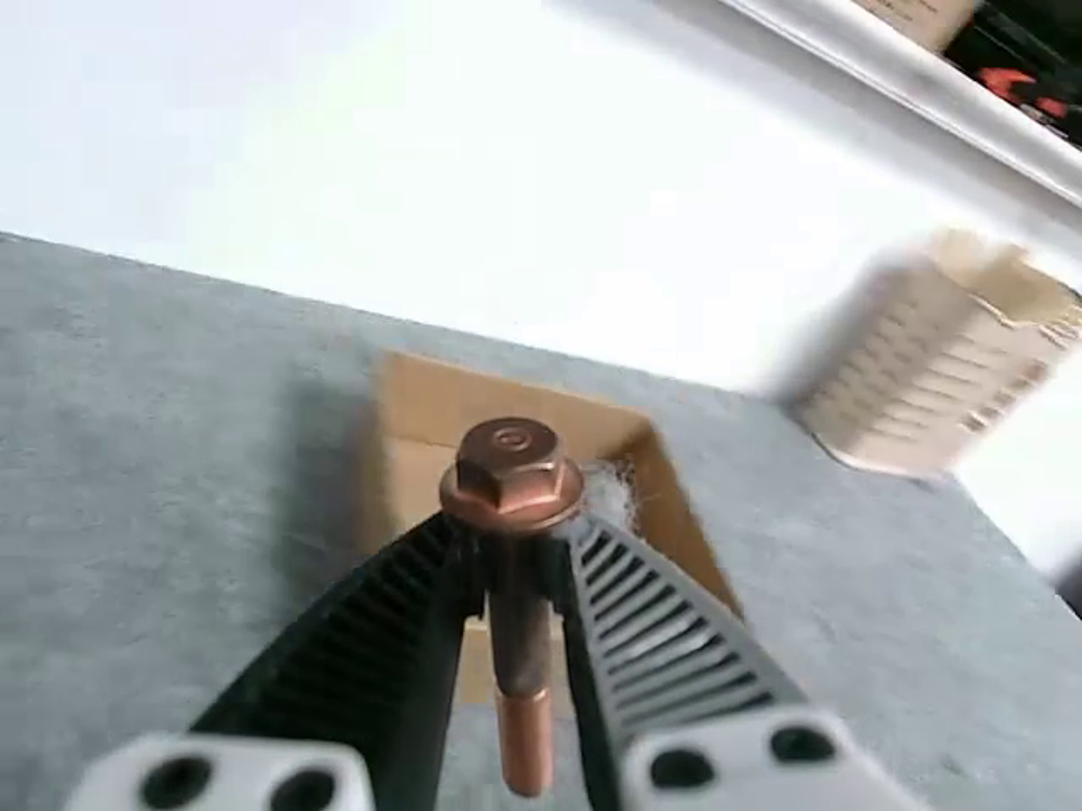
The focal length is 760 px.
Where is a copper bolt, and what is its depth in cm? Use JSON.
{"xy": [513, 484], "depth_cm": 10.2}
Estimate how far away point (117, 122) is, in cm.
36.2
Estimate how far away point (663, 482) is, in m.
0.395
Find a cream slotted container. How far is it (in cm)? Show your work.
Position in the image: (939, 362)
Edge pixels: (830, 454), (1032, 264)
Size in the image = √((1032 - 830)² + (454 - 264)²) = 277 px
Physical size ≈ 20.6 cm
Distance from the camera = focal length × physical size / size in the image = 760 × 20.6 / 277 = 56.5 cm
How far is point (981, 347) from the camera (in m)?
0.537
